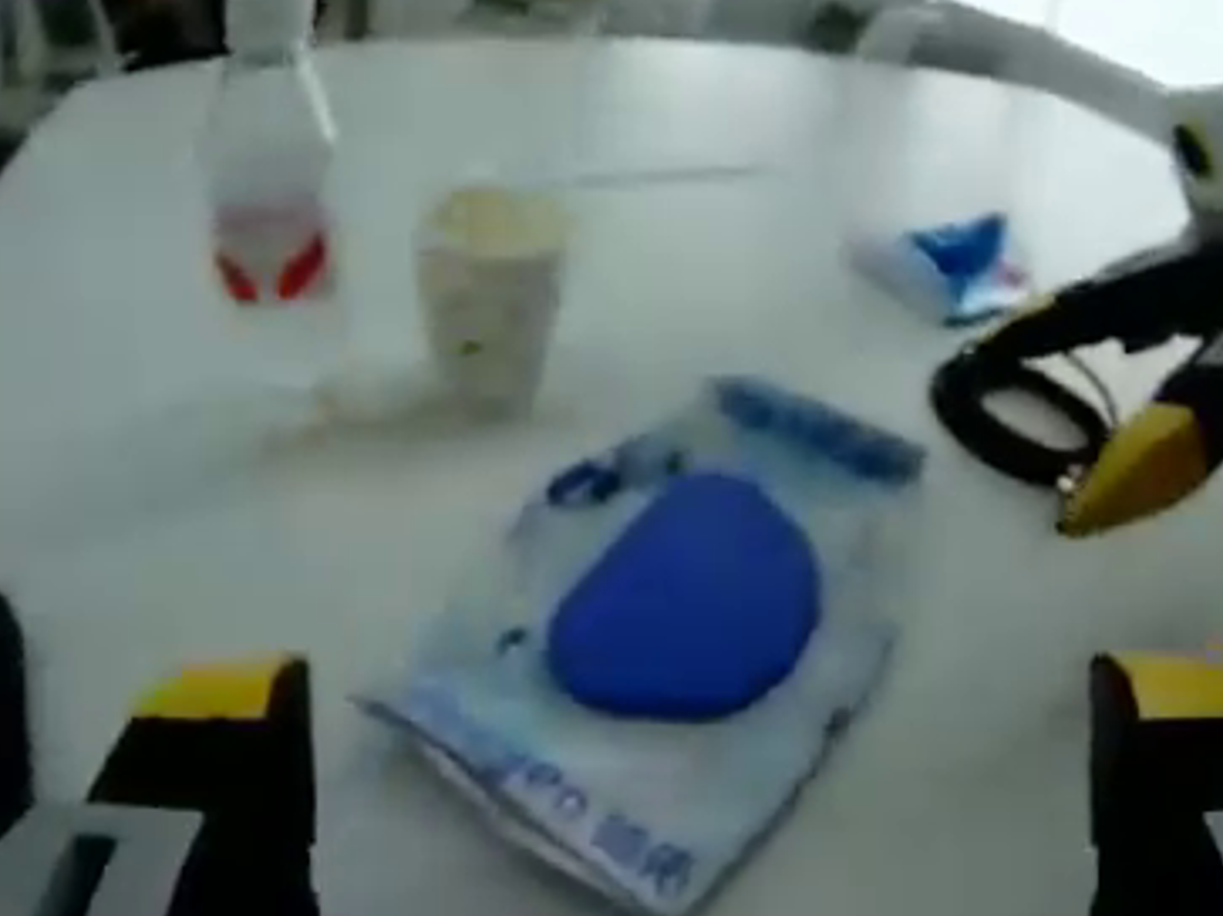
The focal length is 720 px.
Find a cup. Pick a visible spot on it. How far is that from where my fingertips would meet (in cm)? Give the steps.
Where the fingertips would meet: pixel (682, 637), depth ≈ 12.4 cm
Cup: pixel (490, 291), depth ≈ 25.7 cm
Ahead = object depth − fingertip depth = 25.7 − 12.4 = 13.3 cm
Right of the fingertips ≈ -7.4 cm
Down from the fingertips ≈ -7.7 cm
Total distance = √(ahead² + right² + down²) = √(13.3² + (-7.4)² + (-7.7)²) = 17.1 cm
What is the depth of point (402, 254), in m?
0.395
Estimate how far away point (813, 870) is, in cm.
15.8
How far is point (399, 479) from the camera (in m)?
0.255
